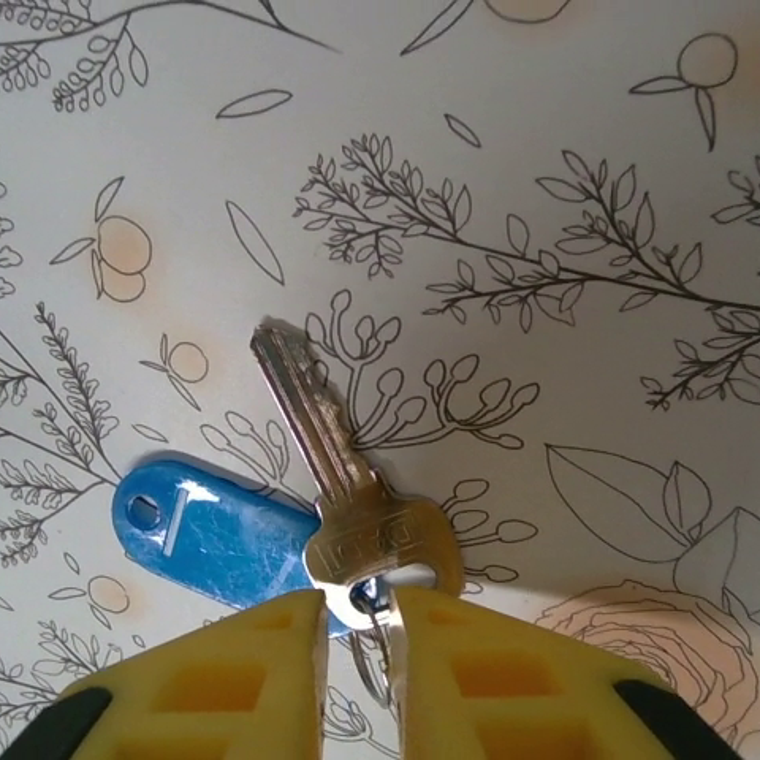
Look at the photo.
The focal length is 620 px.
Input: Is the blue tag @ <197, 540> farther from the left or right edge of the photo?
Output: right
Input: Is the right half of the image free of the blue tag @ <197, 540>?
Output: yes
